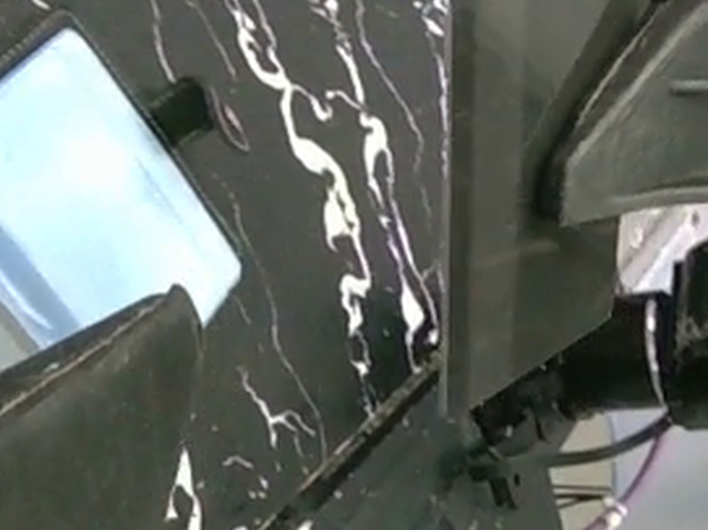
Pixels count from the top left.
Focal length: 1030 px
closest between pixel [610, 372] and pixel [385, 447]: pixel [385, 447]
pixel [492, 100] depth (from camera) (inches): 6
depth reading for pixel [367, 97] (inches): 17
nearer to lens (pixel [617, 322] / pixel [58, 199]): pixel [58, 199]
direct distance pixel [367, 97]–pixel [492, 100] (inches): 11
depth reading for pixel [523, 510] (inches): 20
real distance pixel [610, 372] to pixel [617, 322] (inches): 1
